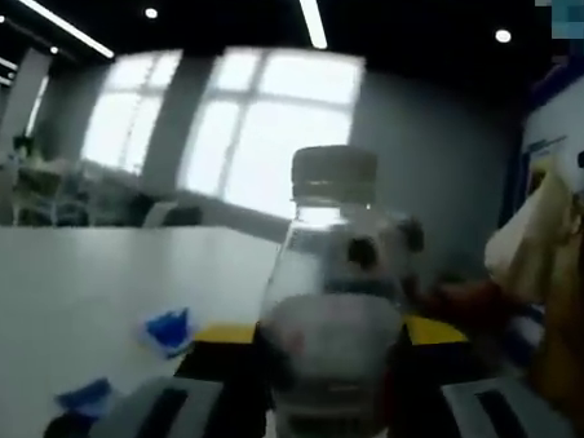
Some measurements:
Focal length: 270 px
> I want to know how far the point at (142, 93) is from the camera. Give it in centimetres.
309.6
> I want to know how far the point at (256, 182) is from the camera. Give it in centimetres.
265.8
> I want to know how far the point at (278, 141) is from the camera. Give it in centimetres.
260.4
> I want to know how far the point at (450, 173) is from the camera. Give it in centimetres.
218.1
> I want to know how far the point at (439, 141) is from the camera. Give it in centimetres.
220.1
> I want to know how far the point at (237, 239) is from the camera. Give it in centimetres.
187.2
